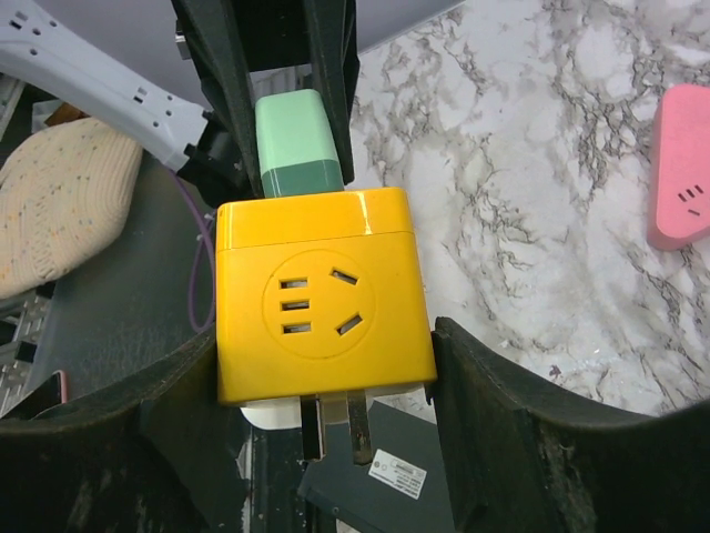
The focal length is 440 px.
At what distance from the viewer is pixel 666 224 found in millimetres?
329

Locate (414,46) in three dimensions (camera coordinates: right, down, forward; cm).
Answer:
(7.9, -31.4, 60.7)

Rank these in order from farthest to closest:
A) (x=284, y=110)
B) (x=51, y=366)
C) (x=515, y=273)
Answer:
(x=51, y=366) → (x=515, y=273) → (x=284, y=110)

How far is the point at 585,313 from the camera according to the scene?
14.11 inches

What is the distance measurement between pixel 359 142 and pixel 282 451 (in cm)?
38.2

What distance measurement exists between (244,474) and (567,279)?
0.360 metres

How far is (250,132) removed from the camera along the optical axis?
0.497 feet

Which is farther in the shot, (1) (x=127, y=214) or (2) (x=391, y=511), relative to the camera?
(1) (x=127, y=214)

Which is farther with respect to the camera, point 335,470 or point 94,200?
point 94,200

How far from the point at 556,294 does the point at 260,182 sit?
0.307 m

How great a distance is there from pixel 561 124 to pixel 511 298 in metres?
0.196

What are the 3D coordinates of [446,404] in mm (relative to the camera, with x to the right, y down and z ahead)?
(24, 37, 119)

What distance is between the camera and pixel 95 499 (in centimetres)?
6.2

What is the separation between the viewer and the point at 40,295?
74.3 centimetres

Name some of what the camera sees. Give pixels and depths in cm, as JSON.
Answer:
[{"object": "beige knitted cloth", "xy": [61, 200], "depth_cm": 71.1}, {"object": "pink block", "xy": [682, 183], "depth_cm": 33.3}]

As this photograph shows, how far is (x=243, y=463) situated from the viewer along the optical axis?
17.29 inches

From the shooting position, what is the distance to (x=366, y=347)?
0.113 meters

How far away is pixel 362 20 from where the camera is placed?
670mm
